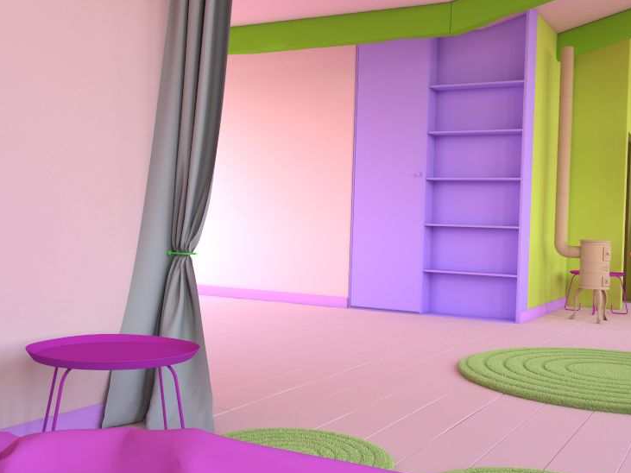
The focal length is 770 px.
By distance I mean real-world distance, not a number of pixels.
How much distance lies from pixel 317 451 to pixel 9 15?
201cm

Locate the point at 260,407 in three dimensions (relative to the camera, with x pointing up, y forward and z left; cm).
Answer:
(-84, 377, 27)

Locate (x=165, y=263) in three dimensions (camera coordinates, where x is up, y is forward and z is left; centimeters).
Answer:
(-13, 356, 70)

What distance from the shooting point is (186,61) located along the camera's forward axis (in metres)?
3.50

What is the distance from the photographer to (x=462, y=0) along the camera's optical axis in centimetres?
678

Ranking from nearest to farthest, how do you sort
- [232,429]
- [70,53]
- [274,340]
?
1. [70,53]
2. [232,429]
3. [274,340]

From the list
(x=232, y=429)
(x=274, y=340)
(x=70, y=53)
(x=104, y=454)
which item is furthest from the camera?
(x=274, y=340)

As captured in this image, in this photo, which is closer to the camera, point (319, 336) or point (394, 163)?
point (319, 336)

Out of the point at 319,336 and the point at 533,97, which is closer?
the point at 319,336

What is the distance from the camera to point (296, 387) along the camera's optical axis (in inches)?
167

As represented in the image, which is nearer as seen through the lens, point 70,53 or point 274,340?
point 70,53

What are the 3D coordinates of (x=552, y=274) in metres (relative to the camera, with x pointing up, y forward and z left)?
(-0.42, 8.53, -2.65)

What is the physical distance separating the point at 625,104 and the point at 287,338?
538cm

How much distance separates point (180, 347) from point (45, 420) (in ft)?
1.84

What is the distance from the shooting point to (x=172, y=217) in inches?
141

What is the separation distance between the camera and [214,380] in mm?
4375

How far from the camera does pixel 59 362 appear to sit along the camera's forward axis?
2.48 meters

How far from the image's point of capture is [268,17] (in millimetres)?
7599

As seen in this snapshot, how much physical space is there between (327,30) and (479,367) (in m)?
4.04

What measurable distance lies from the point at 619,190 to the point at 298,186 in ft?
12.4

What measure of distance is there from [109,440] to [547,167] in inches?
287

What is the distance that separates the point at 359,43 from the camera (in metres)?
7.41

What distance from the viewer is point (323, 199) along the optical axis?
840 cm
